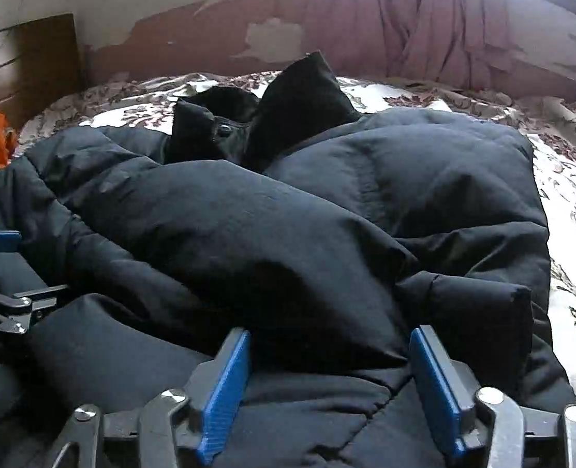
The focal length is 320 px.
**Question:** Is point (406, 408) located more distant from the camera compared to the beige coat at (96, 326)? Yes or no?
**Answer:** Not found

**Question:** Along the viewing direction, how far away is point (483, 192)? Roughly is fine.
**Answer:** About 14 centimetres

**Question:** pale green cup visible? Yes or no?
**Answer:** No

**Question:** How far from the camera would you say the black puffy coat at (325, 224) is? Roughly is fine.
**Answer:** About 13 centimetres

